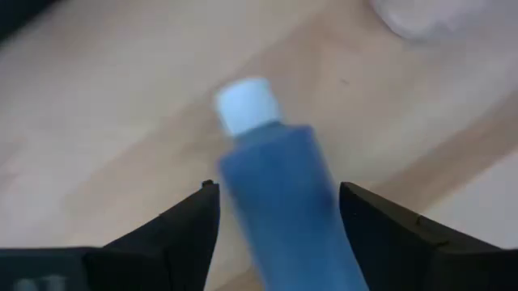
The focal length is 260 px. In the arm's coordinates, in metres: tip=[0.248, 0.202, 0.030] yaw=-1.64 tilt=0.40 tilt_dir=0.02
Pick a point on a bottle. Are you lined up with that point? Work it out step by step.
Bottle: at (272, 169)
Spot straight below the gripper: (285, 193)
Error right in the image: about -0.005 m
Error up in the image: about 0.011 m
Image right, in the arm's axes = (cos(yaw), sin(yaw)) = (cos(-1.64), sin(-1.64)) = (-0.069, -0.998)
Image up, in the arm's axes = (-sin(yaw), cos(yaw)) = (0.998, -0.069)
Move = error right * image right + error up * image up = -0.005 * (-0.069, -0.998) + 0.011 * (0.998, -0.069) = (0.011, 0.004) m
Goal = tip + move = (0.248, 0.202) + (0.011, 0.004) = (0.259, 0.206) m
Distance to move = sqrt(0.011^2 + 0.004^2) = 0.012 m
Lined up (within 0.02 m)? 0.012 < 0.02, so yes
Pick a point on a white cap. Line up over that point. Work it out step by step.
White cap: at (247, 105)
Spot straight below the gripper: (285, 193)
Error right in the image: about -0.016 m
Error up in the image: about 0.038 m
Image right, in the arm's axes = (cos(yaw), sin(yaw)) = (cos(-1.64), sin(-1.64)) = (-0.069, -0.998)
Image up, in the arm's axes = (-sin(yaw), cos(yaw)) = (0.998, -0.069)
Move = error right * image right + error up * image up = -0.016 * (-0.069, -0.998) + 0.038 * (0.998, -0.069) = (0.039, 0.013) m
Goal = tip + move = (0.248, 0.202) + (0.039, 0.013) = (0.287, 0.215) m
Distance to move = sqrt(0.039^2 + 0.013^2) = 0.041 m
Already lined up (within 0.02 m)? 0.041 >= 0.02, so no
